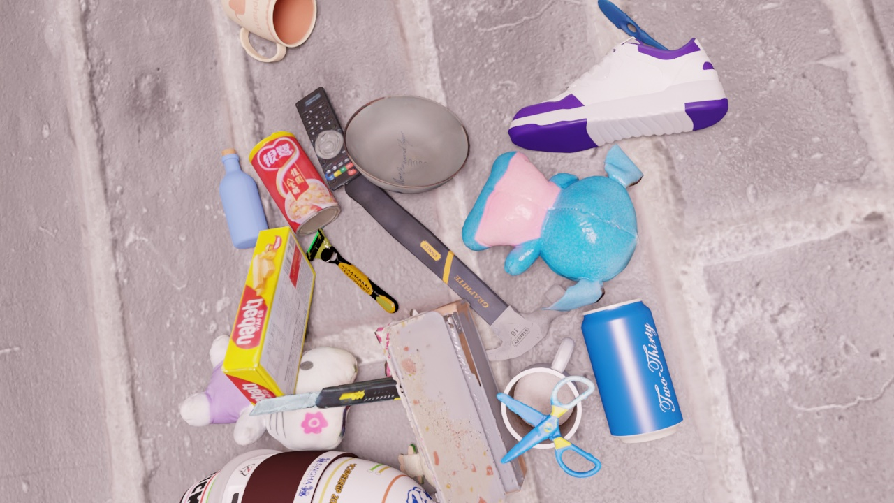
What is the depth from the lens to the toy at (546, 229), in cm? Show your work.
Opposite edges: (461, 230), (637, 230)
True size parallel to the image plane ≈ 19.9 cm
Size in the image = 637 - 461 = 176 px
Focal length ≈ 640 px
Distance = focal length × true size / size in the image = 640 × 19.9 / 176 = 72.4 cm
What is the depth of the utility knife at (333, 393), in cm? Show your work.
Opposite edges: (251, 410), (397, 387)
True size parallel to the image plane ≈ 16.6 cm
Size in the image = √((397 - 251)² + (410 - 387)²) = 148 px
Distance = focal length × true size / size in the image = 640 × 16.6 / 148 = 71.8 cm
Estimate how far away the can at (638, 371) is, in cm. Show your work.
Opposite edges: (612, 304), (650, 439)
True size parallel to the image plane ≈ 15.6 cm
Size in the image = √((650 - 612)² + (439 - 304)²) = 140 px
Distance = focal length × true size / size in the image = 640 × 15.6 / 140 = 71.3 cm
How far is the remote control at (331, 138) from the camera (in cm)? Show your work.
Opposite edges: (309, 93), (346, 183)
True size parallel to the image plane ≈ 12.5 cm
Size in the image = √((346 - 309)² + (183 - 93)²) = 97 px
Distance = focal length × true size / size in the image = 640 × 12.5 / 97 = 82.5 cm
